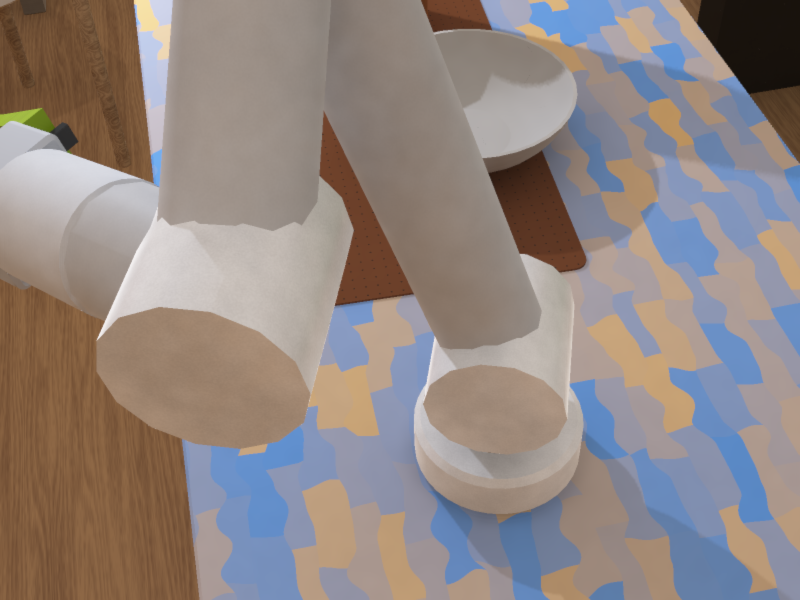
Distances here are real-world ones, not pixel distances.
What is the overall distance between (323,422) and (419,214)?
0.236 metres

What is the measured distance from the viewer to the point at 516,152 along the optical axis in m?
0.832

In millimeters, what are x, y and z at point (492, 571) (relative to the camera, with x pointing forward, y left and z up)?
(651, -54, -157)

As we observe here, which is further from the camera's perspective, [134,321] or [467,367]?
[467,367]

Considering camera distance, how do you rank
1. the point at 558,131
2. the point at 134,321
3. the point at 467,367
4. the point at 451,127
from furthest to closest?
the point at 558,131
the point at 467,367
the point at 451,127
the point at 134,321

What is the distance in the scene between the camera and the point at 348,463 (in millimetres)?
707

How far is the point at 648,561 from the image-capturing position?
653 mm

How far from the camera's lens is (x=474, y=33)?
943mm

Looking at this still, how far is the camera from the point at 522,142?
2.980ft

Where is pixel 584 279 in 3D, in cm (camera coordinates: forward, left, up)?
(81.0, -13.3, 1.5)

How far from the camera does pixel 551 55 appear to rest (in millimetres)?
915

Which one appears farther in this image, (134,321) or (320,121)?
(320,121)

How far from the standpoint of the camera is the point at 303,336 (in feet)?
1.292

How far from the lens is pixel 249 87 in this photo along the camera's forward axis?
1.323ft

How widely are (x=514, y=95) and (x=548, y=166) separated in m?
0.082

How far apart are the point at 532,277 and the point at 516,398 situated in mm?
73

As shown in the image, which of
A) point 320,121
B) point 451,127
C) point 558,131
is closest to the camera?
point 320,121

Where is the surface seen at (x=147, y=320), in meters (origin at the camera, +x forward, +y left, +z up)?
(0.381, 0.086, -0.007)

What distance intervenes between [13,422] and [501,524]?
133.8cm

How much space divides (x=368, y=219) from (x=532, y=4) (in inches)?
13.04

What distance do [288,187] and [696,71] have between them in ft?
2.169

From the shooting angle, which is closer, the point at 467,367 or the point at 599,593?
the point at 467,367

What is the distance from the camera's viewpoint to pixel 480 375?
0.595 metres
